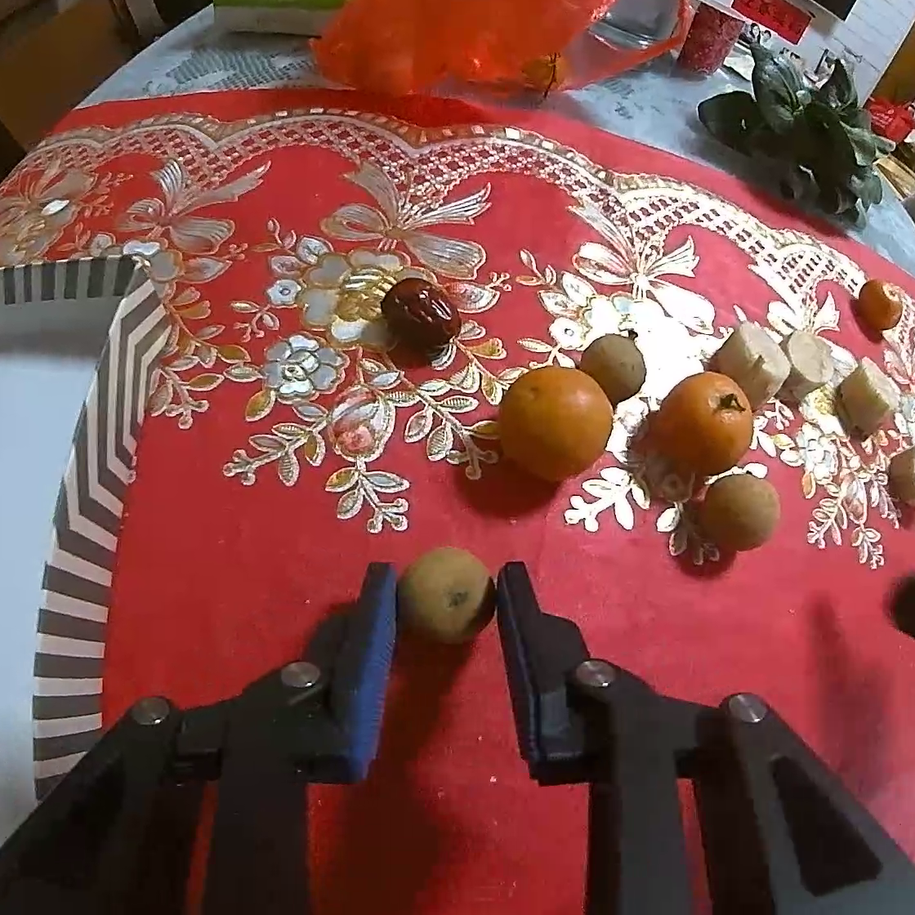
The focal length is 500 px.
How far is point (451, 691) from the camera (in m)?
0.13
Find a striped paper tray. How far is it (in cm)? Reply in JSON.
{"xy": [84, 470], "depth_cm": 10.9}
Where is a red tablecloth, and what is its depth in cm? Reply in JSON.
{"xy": [256, 551], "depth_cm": 13.8}
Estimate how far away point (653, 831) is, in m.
0.04
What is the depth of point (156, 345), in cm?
14.9
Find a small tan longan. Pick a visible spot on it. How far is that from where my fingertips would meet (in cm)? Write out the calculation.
Where the fingertips would meet: pixel (446, 577), depth: about 13.1 cm
Small tan longan: pixel (449, 594), depth: about 11.3 cm
Forward = object depth - fingertip depth = 11.3 - 13.1 = -1.8 cm
Right of the fingertips: about 0.1 cm
Down from the fingertips: about 0.0 cm
Total distance = sqrt(forward^2 + right^2 + down^2) = sqrt((-1.8)^2 + 0.1^2 + 0.0^2) = 1.8 cm
